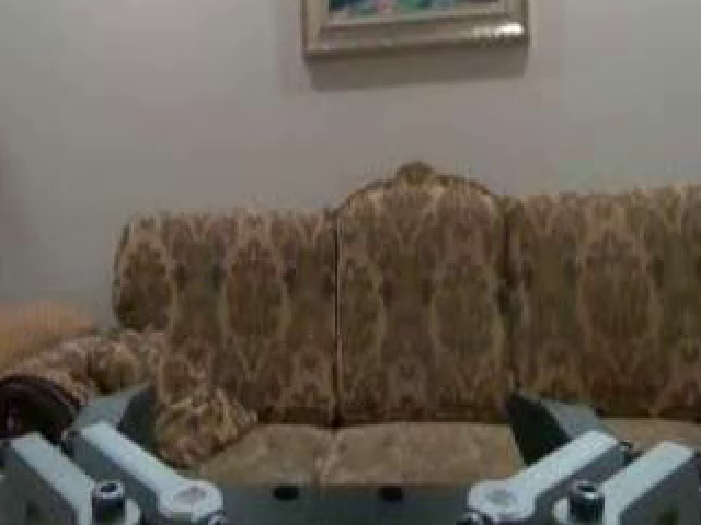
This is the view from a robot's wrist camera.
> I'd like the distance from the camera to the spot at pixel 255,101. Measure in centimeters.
Somewhere near 266.8 centimeters.
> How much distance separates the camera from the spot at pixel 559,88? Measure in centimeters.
260.1 centimeters, roughly.
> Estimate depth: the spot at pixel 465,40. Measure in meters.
Maybe 2.599 meters.
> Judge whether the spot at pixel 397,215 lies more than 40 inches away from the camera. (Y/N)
Y
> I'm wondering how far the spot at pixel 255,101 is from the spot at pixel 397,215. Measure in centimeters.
Roughly 68.1 centimeters.
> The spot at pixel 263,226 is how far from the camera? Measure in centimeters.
240.9 centimeters, roughly.
